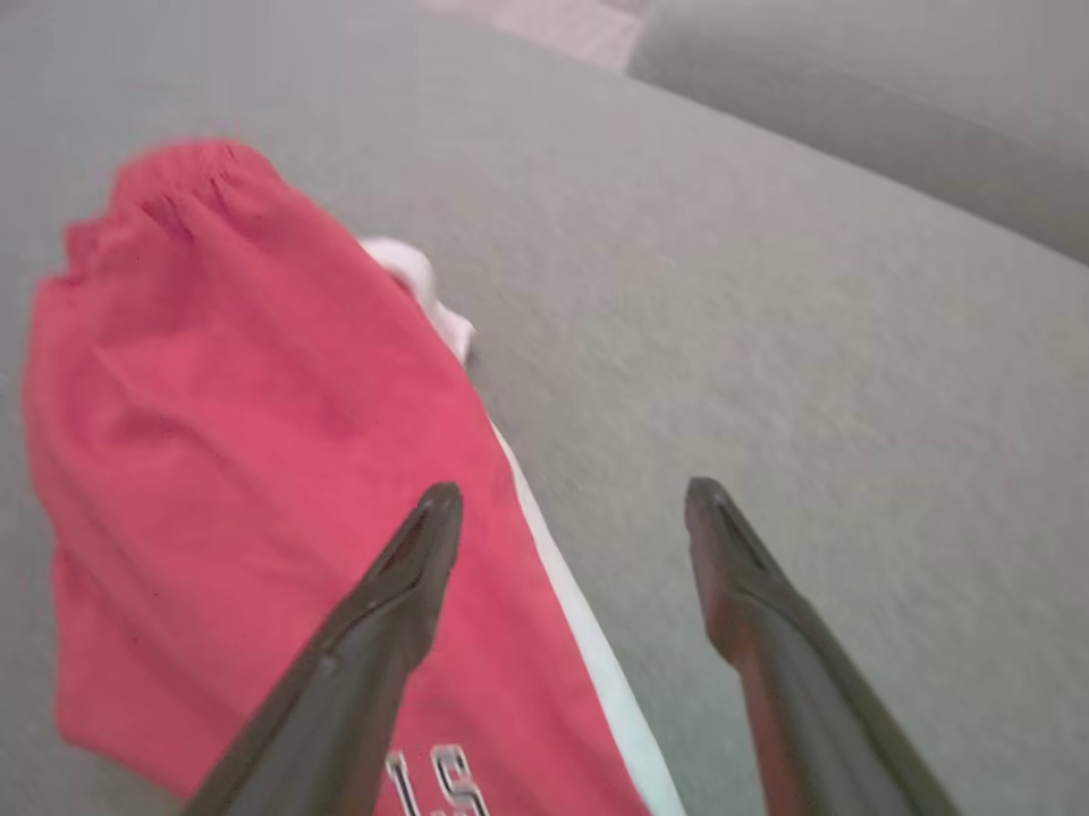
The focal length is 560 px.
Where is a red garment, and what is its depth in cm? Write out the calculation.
Location: (252, 406)
Opposite edges: (56, 618), (498, 443)
Size in pixels = sqrt((498 - 56)**2 + (618 - 443)**2) = 475 px
Actual size ~ 14.5 cm
Distance from the camera = focal length * actual size / size in pixels = 560 * 14.5 / 475 = 17.1 cm
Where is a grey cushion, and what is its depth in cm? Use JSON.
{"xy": [1079, 117], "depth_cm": 38.6}
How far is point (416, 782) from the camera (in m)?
0.148
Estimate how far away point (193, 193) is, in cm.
17.2
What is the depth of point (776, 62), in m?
0.441
